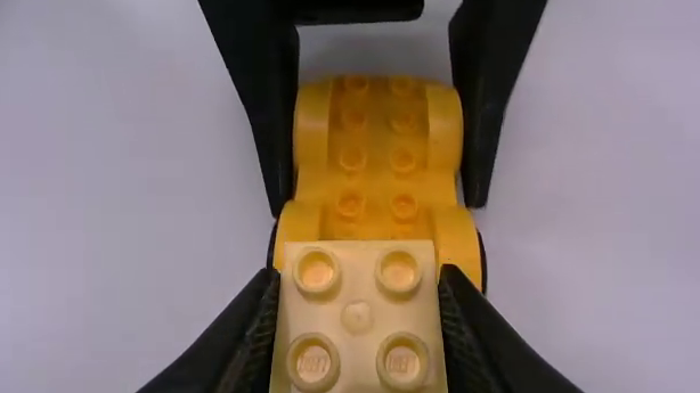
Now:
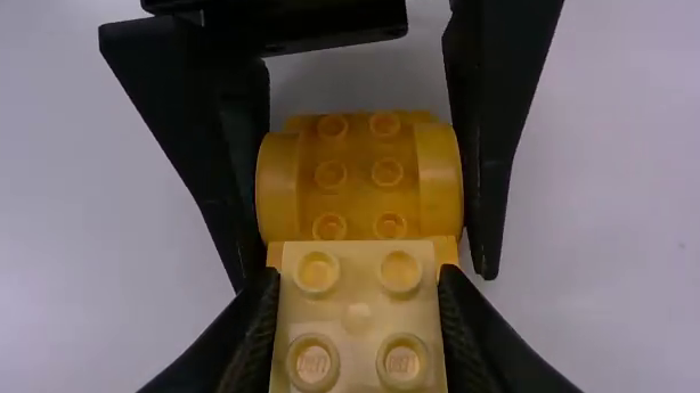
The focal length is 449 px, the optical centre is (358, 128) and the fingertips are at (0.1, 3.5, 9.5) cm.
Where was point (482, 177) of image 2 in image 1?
[482, 117]
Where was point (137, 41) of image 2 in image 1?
out of view
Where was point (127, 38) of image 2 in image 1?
out of view
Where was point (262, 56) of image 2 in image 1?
[298, 24]
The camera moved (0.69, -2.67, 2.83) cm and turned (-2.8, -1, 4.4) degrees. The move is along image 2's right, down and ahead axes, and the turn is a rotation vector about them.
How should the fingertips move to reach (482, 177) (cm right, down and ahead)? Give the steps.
In image 1: (482, 117)
Lens distortion: small
Without the rotation = (482, 117) rotated by (2.8, 1, -4.4) degrees = (489, 85)
Parallax in y = 85 − 177 = -92 px
Pixels from centre = 85 − 128 = -43 px
Depth = (focal length × move down − pixels from centre × move ahead) ÷ parallax = (449 × (-2.67) − (-43) × 2.83) ÷ (-92) = (-1198.83 − (-121.69)) ÷ (-92) = -1077.14 ÷ (-92) = 11.7 cm
Right of the camera = (x − centre x) × depth ÷ focal length = (482 − 358) × 11.7 ÷ 449 = 3.2 cm
Down from the camera = (y − centre y) × depth ÷ focal length = (177 − 128) × 11.7 ÷ 449 = 1.3 cm
From the fingertips = (right, down, depth) − fingertips = (3.2, 1.3, 11.7) − (0.1, 3.5, 9.5) = (3.1, -2.2, 2.2) cm
Between the fingers? no
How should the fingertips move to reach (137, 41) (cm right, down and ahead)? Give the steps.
In image 1: out of view, so can't triangulate
Estimated depth ≈ 9.7 cm
Right of the camera = (x − centre x) × depth ÷ focal length = (137 − 358) × 9.7 ÷ 449 = -4.8 cm
Down from the camera = (y − centre y) × depth ÷ focal length = (41 − 128) × 9.7 ÷ 449 = -1.9 cm
From the fingertips = (right, down, depth) − fingertips = (-4.8, -1.9, 9.7) − (0.1, 3.5, 9.5) = (-4.9, -5.4, 0.2) cm
Between the fingers? no
